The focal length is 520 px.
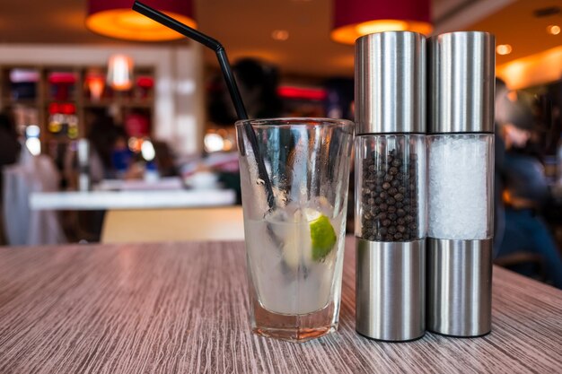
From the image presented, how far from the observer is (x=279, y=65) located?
9.13 m

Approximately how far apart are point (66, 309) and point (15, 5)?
19.5 ft

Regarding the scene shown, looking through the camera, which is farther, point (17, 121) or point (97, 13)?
point (17, 121)

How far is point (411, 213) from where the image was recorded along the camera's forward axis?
0.45m

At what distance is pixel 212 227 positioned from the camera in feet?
4.19

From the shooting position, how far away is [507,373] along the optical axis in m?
0.39

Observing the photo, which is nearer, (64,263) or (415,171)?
(415,171)

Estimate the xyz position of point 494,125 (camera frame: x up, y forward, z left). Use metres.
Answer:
(0.06, 0.47, -0.19)

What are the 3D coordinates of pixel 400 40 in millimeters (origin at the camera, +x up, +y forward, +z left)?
(126, 448, -103)

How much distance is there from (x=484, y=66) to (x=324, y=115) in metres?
10.2

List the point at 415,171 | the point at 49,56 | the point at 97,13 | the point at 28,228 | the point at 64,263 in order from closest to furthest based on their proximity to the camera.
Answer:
the point at 415,171
the point at 64,263
the point at 97,13
the point at 28,228
the point at 49,56

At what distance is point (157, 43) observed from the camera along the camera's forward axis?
6602 millimetres

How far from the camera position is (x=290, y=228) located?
456 millimetres

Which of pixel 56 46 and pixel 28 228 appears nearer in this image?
pixel 28 228

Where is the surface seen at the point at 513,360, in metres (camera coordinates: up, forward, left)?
(-0.14, 0.41, -0.18)

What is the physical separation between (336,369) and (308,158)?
173 mm

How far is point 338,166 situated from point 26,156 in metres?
4.07

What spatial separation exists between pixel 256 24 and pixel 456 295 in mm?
6317

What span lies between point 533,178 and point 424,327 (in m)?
3.35

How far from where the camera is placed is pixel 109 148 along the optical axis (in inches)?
215

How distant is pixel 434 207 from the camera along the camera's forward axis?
47 centimetres

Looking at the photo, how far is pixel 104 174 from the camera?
16.4 feet

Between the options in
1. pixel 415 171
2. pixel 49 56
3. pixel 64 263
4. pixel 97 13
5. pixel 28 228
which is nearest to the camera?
pixel 415 171
